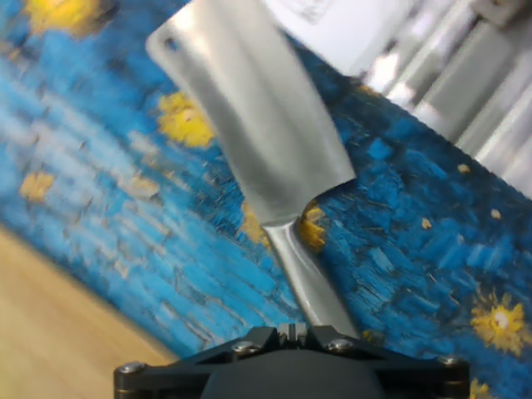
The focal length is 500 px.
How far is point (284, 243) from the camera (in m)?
0.360
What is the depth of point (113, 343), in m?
0.357
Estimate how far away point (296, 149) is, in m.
0.364
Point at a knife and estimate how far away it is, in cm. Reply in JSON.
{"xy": [218, 48], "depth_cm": 36.3}
